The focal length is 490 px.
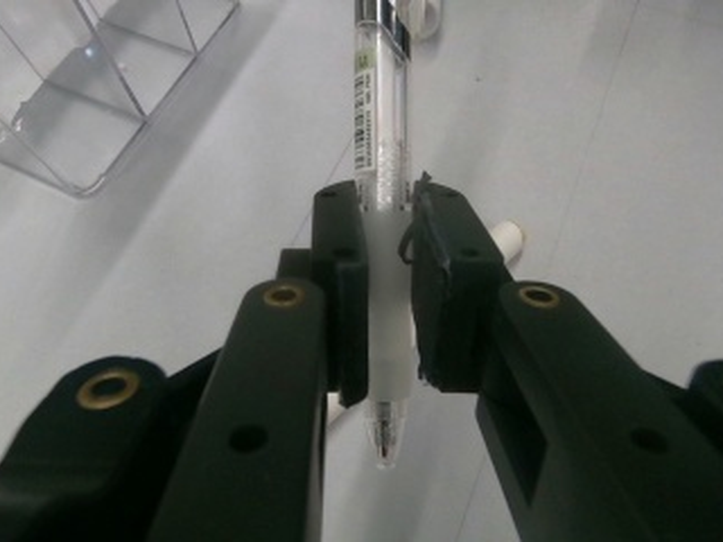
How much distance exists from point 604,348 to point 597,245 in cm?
13.3

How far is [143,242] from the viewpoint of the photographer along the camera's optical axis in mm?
188

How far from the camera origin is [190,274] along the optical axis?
7.22 inches

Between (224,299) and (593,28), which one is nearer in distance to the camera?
(224,299)

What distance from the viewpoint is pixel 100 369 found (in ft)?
0.217

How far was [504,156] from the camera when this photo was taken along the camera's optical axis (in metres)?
0.204

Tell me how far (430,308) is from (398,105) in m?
0.038

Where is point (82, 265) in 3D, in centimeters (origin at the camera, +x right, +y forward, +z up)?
(-10.7, 18.5, 0.2)

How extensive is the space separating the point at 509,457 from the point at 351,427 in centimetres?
9.2

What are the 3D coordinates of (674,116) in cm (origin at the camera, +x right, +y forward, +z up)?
(13.4, 21.2, 6.6)

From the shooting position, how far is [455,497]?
0.154m

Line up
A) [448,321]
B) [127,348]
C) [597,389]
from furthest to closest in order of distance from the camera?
1. [127,348]
2. [448,321]
3. [597,389]

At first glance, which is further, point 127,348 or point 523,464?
point 127,348

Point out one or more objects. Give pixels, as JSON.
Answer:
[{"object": "clear pen", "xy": [385, 226]}]

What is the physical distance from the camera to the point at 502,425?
0.264 ft

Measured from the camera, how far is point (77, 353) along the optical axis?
0.171 metres

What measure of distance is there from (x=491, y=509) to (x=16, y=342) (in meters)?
0.173

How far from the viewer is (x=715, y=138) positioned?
207 millimetres
